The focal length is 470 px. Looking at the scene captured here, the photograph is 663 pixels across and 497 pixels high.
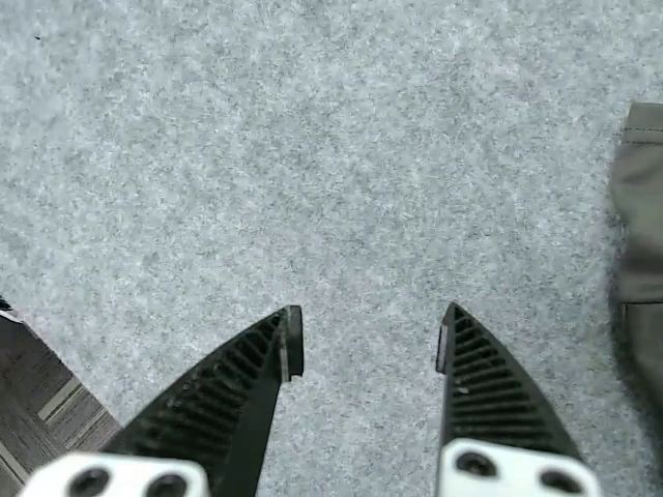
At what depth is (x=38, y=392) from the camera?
46.34 inches

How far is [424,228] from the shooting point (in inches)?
9.29

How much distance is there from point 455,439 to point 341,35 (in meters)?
0.211

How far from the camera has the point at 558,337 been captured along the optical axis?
0.228 m

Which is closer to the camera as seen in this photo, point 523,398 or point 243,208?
point 523,398

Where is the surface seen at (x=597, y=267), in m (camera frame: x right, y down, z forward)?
(0.132, 0.011, 0.225)

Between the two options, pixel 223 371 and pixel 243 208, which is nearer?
pixel 223 371

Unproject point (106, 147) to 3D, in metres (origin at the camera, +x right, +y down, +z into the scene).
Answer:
(-0.117, -0.053, 0.261)

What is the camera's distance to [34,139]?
267mm

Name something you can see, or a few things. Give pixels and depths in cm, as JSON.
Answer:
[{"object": "olive shirt", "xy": [643, 228], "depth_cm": 21.2}, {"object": "floor", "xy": [31, 398], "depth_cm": 117.8}]

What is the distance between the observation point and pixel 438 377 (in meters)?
0.236

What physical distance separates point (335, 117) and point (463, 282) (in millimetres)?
105

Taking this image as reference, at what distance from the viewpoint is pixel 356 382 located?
24.3 centimetres

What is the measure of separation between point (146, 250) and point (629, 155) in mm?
246

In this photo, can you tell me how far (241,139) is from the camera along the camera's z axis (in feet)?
0.818

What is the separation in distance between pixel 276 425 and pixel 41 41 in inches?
9.77

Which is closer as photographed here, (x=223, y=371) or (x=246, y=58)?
(x=223, y=371)

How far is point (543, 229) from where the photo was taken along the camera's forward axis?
228mm
